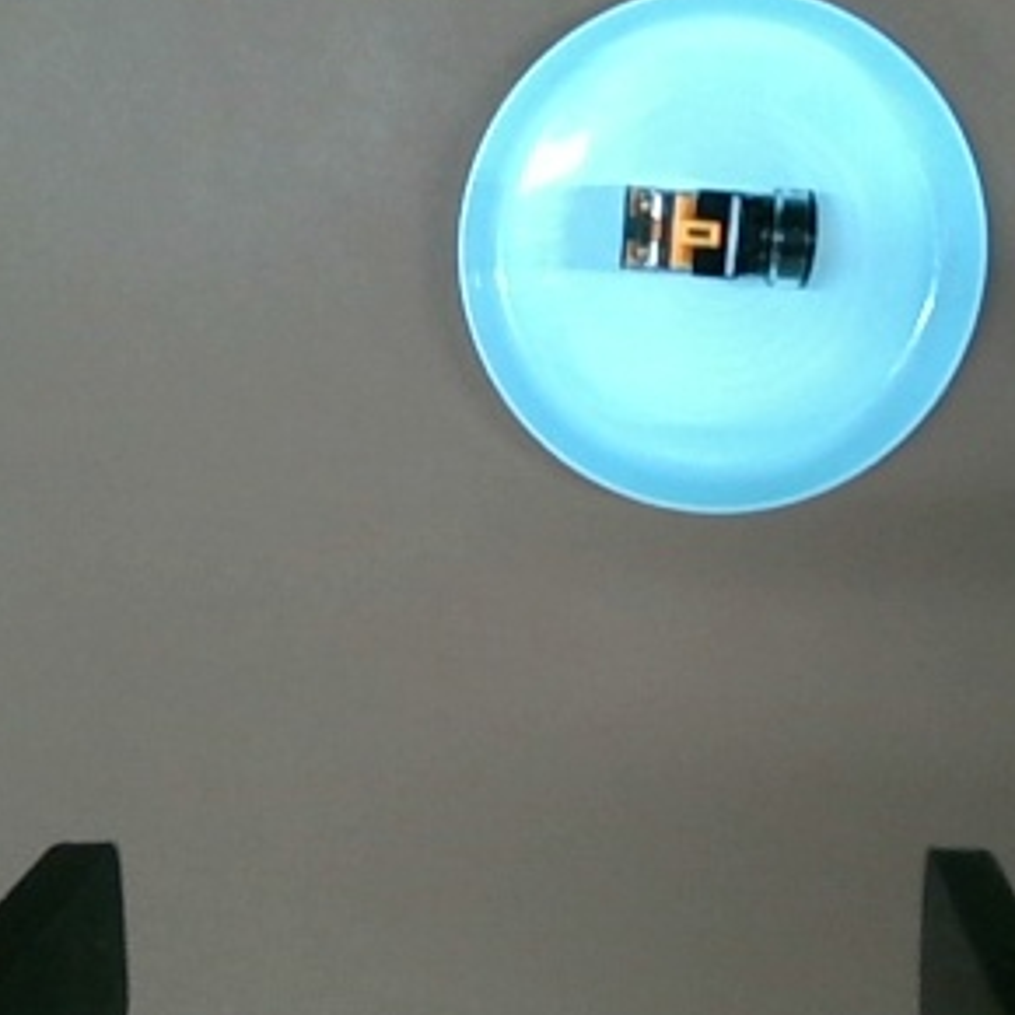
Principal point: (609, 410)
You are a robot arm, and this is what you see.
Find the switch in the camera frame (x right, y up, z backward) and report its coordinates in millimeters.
(38, 59, -459)

